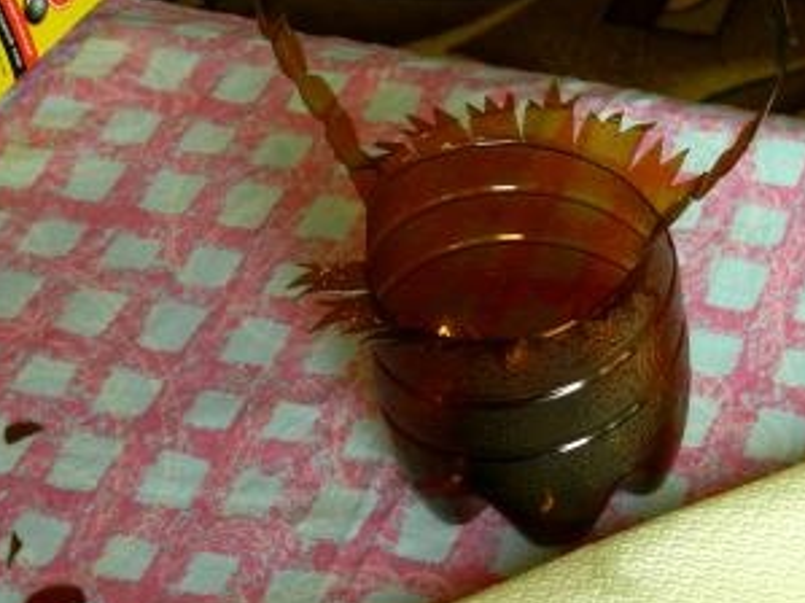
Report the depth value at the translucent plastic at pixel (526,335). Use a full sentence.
The camera sees the translucent plastic at pixel (526,335) at a depth of 78.2 cm.
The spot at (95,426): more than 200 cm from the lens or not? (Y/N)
N.
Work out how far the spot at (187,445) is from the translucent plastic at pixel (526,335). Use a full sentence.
The actual distance between the spot at (187,445) and the translucent plastic at pixel (526,335) is close to 15.0 cm.
